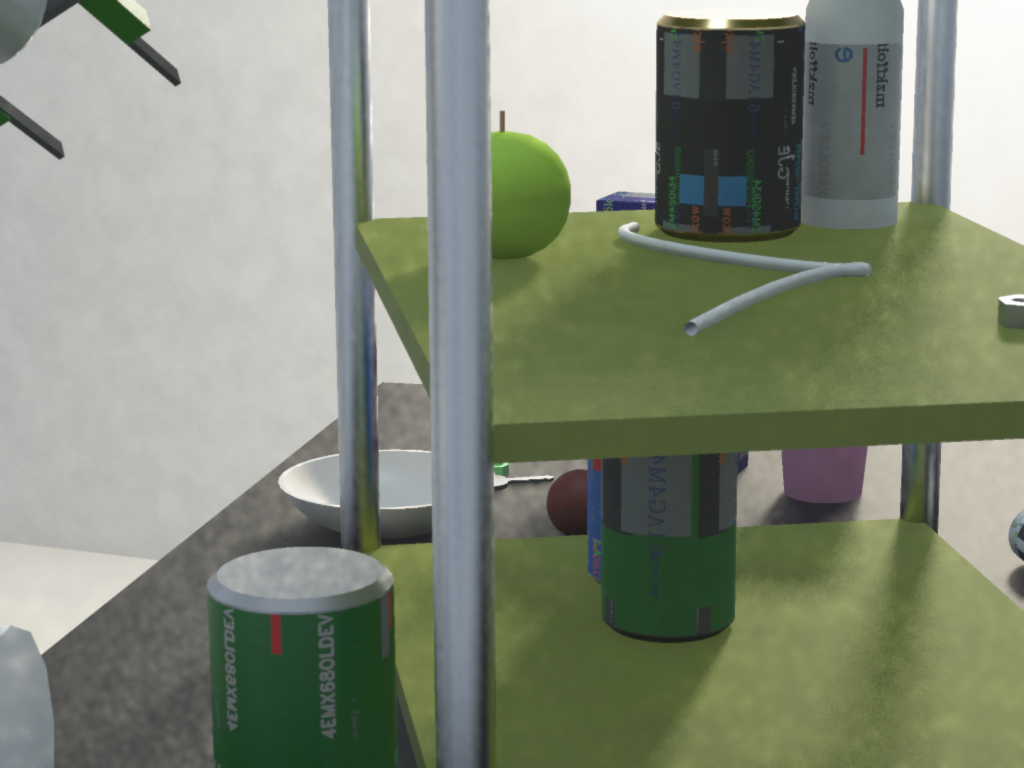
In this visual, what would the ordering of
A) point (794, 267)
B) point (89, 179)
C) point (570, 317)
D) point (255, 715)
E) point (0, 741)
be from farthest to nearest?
point (89, 179) > point (794, 267) > point (570, 317) > point (255, 715) > point (0, 741)

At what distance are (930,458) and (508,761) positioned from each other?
414 mm

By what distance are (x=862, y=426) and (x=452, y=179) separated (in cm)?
17.5

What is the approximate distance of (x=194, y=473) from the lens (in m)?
3.993

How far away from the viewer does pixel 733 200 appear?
3.730ft

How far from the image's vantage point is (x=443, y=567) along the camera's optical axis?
0.802 meters

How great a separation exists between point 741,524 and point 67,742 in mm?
466

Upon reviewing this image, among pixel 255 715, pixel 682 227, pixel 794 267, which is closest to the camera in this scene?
pixel 255 715

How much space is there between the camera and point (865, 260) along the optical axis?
1.097m

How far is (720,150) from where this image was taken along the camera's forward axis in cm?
113.2

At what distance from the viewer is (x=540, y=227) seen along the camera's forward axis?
108.1 centimetres

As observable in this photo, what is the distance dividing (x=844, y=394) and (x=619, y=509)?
0.280 m

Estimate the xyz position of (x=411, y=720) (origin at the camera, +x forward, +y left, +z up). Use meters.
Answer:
(1.023, 0.045, -0.149)

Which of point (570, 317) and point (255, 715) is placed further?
point (570, 317)

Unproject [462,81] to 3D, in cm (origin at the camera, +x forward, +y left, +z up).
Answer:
(76.0, 1.6, 10.0)

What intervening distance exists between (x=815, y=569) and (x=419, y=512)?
22.5 centimetres

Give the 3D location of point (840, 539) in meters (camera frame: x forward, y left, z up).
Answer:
(1.273, -0.181, -0.086)

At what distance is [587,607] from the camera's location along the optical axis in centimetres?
116.5

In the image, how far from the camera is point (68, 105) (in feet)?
12.866

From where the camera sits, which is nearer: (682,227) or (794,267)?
(794,267)

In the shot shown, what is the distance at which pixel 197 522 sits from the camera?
4.013 metres

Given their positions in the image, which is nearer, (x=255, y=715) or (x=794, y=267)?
(x=255, y=715)

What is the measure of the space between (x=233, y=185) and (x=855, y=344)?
118.04 inches
